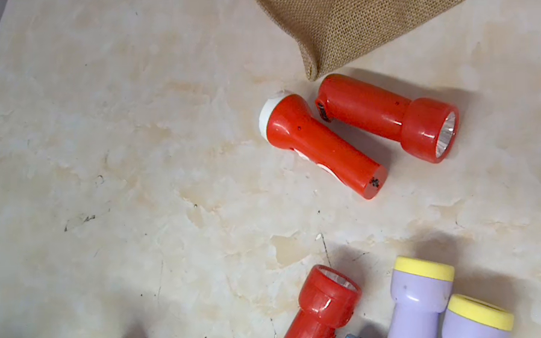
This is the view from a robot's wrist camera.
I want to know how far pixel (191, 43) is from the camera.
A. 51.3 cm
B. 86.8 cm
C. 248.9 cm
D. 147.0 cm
A. 51.3 cm
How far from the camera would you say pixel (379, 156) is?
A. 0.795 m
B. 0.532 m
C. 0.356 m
C. 0.356 m
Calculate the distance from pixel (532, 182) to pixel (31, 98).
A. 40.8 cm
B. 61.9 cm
B. 61.9 cm
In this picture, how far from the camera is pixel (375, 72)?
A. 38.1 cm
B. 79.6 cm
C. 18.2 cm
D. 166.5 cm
A. 38.1 cm
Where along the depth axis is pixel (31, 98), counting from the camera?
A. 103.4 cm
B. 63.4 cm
B. 63.4 cm
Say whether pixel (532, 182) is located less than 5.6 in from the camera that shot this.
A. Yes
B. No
B. No
